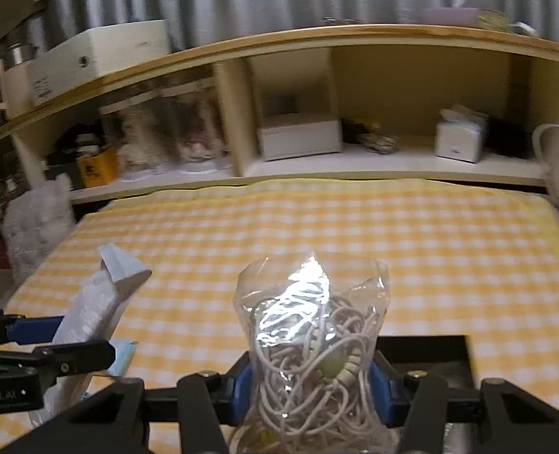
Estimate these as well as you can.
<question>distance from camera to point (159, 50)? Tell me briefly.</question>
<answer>85.1 cm, roughly.</answer>
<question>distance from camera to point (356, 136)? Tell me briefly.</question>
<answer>80.9 cm, roughly.</answer>
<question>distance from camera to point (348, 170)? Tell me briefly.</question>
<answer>70.3 cm, roughly.</answer>
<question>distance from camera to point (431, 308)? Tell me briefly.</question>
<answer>41.3 cm, roughly.</answer>
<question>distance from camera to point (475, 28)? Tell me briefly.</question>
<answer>48.5 cm, roughly.</answer>
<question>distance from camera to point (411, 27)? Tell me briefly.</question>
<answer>50.7 cm, roughly.</answer>
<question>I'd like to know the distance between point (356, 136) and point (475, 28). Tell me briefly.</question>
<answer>Best guess: 38.6 cm.</answer>
